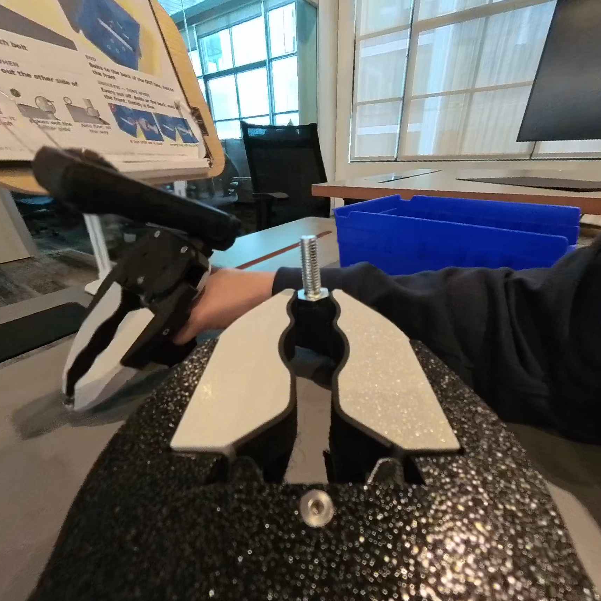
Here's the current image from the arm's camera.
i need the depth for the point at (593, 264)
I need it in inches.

6.4 in

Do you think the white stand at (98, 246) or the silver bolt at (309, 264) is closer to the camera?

The silver bolt

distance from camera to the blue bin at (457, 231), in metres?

0.321 m

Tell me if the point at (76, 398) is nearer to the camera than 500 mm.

Yep

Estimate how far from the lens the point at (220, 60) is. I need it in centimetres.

475.2 cm

